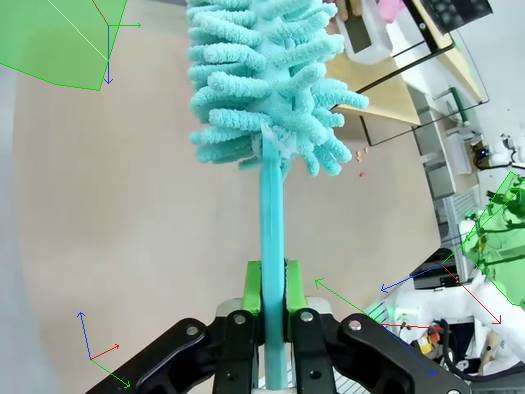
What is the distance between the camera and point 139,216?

About 14.5 inches

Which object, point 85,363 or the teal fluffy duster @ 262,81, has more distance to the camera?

Point 85,363

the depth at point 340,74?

About 17.6 inches

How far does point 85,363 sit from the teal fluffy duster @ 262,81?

About 14.2 inches

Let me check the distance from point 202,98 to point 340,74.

About 15.7 inches

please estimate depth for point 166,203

About 15.6 inches

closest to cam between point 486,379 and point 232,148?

Point 232,148

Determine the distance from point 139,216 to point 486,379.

About 37.2 inches

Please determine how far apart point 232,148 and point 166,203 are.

About 11.6 inches

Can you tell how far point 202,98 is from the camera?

About 4.7 inches

